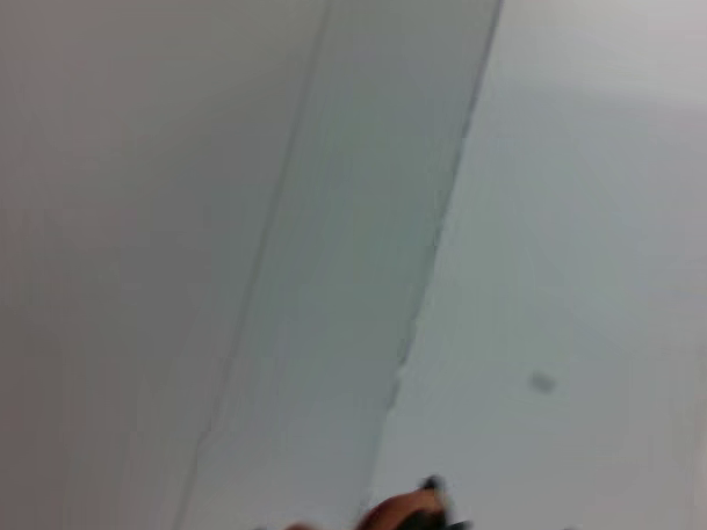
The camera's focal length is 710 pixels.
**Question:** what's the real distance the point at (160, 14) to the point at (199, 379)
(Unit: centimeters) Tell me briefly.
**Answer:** The real-world distance between the point at (160, 14) and the point at (199, 379) is approximately 33.6cm.

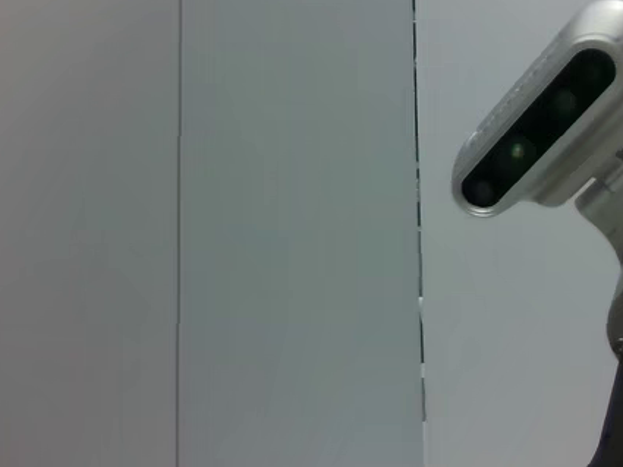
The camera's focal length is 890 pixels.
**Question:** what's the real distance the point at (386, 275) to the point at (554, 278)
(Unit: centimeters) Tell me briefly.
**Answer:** The real-world distance between the point at (386, 275) and the point at (554, 278) is approximately 16.6cm.

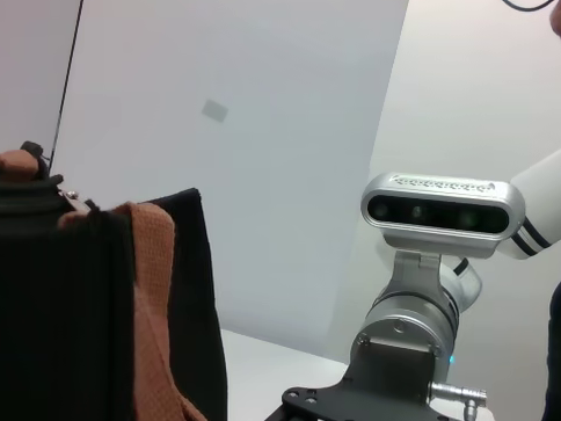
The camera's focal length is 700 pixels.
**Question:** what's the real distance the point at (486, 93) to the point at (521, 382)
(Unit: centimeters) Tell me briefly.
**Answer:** The real-world distance between the point at (486, 93) and the point at (521, 382) is approximately 77.3cm.

